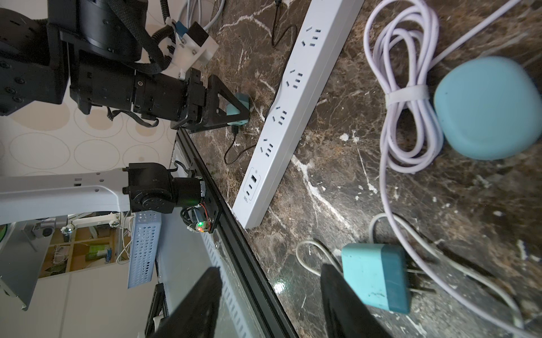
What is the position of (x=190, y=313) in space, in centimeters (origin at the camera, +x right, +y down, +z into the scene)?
(-2.7, 4.6, 6.4)

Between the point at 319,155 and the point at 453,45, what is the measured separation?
134 millimetres

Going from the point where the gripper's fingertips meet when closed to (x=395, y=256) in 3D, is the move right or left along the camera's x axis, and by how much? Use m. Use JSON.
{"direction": "right", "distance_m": 0.093}

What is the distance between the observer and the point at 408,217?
157mm

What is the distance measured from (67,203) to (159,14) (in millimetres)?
472

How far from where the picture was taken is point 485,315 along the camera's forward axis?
0.371 feet

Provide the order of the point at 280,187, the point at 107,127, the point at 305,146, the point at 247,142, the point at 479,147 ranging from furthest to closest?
the point at 107,127 > the point at 247,142 > the point at 280,187 > the point at 305,146 > the point at 479,147

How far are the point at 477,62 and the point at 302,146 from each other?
6.24 inches

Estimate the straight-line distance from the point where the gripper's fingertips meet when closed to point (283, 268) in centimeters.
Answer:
18.2

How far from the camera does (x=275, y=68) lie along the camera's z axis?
293 mm

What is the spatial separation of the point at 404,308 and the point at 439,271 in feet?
0.123

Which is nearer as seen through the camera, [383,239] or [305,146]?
[383,239]

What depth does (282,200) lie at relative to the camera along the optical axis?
0.267 metres

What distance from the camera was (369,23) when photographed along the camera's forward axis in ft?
0.514

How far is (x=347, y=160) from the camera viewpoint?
0.652 ft

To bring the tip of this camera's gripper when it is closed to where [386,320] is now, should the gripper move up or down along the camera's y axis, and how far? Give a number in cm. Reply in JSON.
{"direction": "down", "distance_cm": 7.3}

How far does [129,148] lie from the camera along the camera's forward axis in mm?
614

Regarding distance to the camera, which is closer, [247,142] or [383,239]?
[383,239]

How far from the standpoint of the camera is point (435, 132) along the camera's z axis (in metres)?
0.136

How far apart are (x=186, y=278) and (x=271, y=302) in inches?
14.00

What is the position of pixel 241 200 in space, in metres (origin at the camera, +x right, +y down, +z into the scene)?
(-0.044, 0.047, 0.288)

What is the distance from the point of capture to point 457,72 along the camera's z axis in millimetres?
120

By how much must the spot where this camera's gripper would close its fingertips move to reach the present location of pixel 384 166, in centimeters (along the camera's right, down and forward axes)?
(8.9, -5.2, 5.3)

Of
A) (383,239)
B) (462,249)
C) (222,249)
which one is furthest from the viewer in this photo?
(222,249)

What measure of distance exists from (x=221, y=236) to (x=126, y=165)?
0.473m

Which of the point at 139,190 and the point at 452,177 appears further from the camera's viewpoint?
the point at 139,190

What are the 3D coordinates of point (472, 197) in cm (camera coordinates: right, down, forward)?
(13.9, 1.9, 13.0)
